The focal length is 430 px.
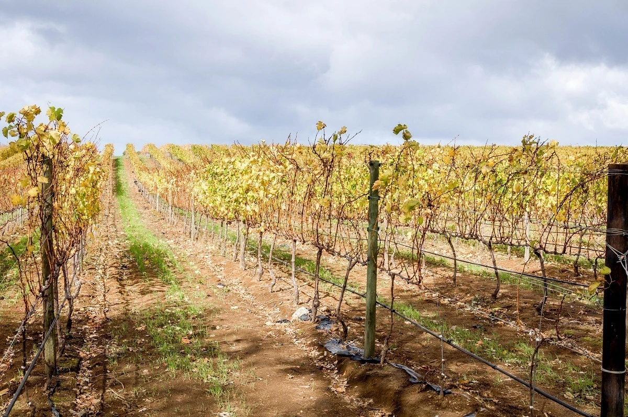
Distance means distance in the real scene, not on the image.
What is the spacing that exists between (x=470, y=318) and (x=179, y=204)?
1723 centimetres

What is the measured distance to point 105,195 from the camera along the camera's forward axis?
1390 inches

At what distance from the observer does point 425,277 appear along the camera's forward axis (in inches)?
430

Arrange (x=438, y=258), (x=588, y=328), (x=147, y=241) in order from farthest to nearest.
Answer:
(x=147, y=241)
(x=438, y=258)
(x=588, y=328)

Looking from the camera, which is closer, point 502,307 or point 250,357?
point 250,357

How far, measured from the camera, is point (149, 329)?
6.88m

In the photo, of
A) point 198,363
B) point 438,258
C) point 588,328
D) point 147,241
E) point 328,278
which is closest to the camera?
point 198,363

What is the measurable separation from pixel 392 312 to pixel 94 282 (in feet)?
26.0

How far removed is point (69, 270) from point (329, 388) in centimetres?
916

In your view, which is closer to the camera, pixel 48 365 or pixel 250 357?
pixel 48 365

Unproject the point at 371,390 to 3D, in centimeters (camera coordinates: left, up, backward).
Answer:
(-62, -198, -463)

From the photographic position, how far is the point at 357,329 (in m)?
6.61

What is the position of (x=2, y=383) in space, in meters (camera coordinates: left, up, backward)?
(3.49, -1.96, -4.76)

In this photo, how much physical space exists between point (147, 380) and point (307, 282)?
5144 mm

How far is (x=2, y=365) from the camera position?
5.31 m

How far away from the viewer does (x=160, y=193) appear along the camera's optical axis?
26.8 m

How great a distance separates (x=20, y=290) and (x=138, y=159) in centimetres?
4208

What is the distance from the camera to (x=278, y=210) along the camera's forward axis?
9.20 m

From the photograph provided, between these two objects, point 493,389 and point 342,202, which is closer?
point 493,389

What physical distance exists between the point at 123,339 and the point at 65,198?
2.31 metres

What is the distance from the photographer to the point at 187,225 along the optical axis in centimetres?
2200

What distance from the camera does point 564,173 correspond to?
35.0 feet

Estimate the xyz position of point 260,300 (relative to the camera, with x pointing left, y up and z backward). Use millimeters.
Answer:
(1102, -1911, -8820)
